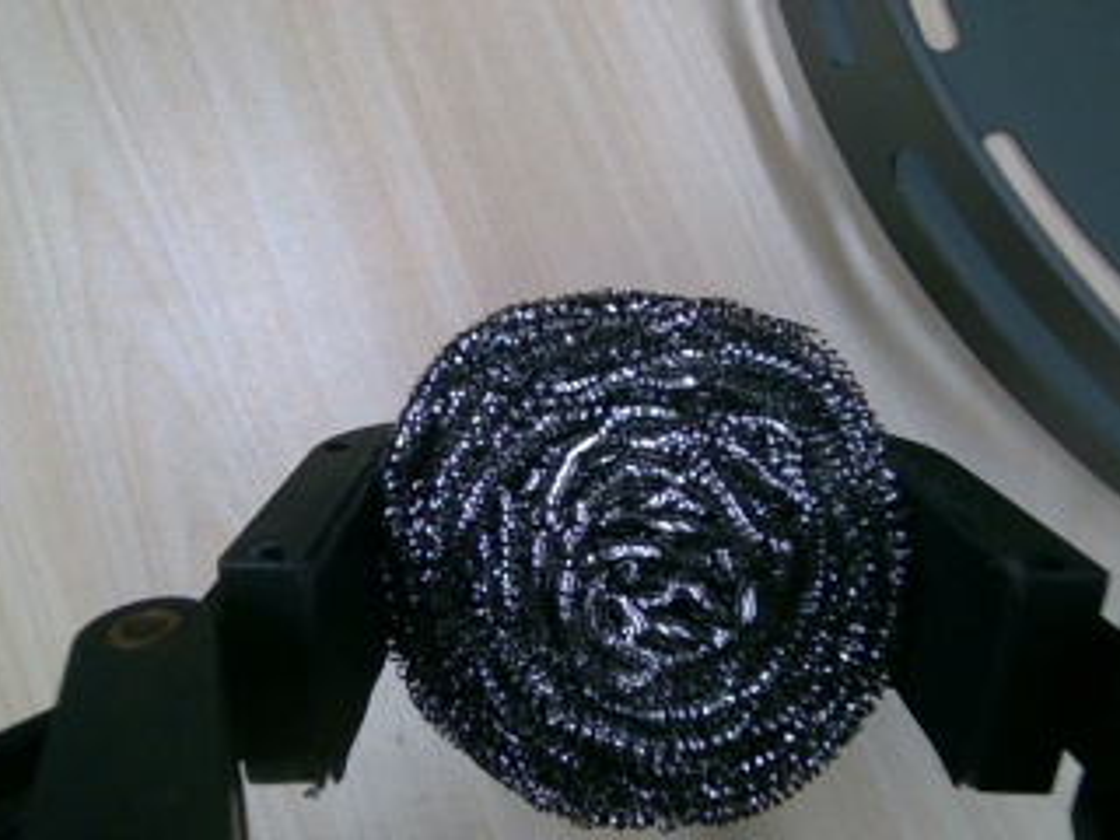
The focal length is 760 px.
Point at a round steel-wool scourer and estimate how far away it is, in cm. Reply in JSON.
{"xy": [645, 558], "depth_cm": 6.2}
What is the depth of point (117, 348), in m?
0.18
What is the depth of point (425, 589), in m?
0.07
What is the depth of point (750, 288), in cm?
16.8
